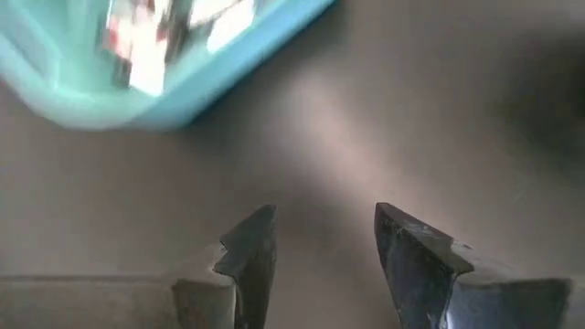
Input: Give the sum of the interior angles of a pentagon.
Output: The interior angles of a pentagon add up to 540 degrees.
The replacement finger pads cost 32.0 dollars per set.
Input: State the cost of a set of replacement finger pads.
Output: 32.0 dollars per set
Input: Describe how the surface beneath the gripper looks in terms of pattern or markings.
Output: It looks plain and blurry, with soft lighter and darker patches.
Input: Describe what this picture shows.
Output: A blurry view from above a dark greyish-brown surface shows two dark gripper fingers at the bottom and part of a teal bin holding some small items at the top left.
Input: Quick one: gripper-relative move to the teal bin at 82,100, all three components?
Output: left 12.1 centimeters; up 3.4 centimeters; forward 5.9 centimeters
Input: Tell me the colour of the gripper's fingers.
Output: The gripper's fingers are black or dark grey.
